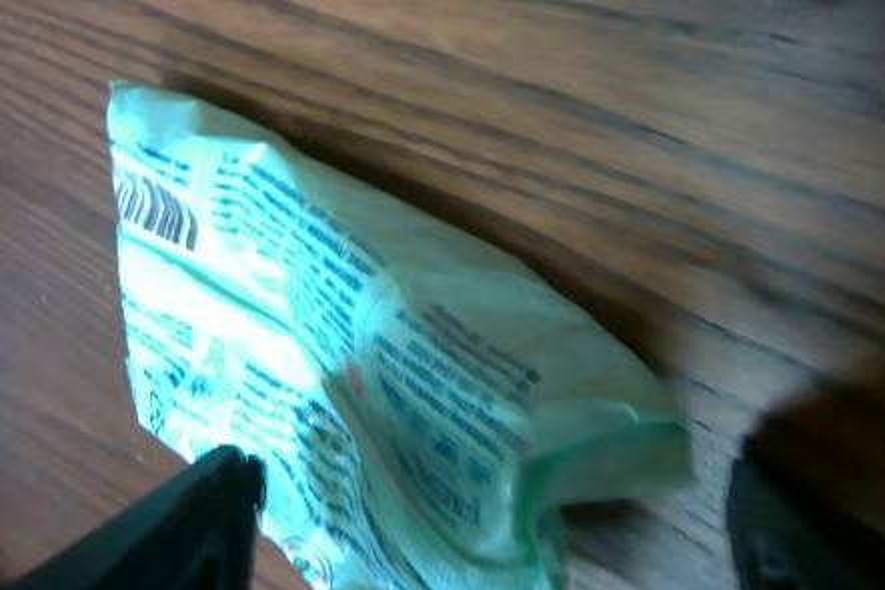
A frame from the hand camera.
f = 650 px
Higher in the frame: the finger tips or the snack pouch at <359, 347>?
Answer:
The snack pouch at <359, 347>.
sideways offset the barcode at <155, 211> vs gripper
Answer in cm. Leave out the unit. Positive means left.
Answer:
6.5
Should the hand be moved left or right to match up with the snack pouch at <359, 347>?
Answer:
left
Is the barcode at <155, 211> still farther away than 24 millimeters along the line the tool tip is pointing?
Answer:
Yes.
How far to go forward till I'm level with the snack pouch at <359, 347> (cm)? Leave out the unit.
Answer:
0.6
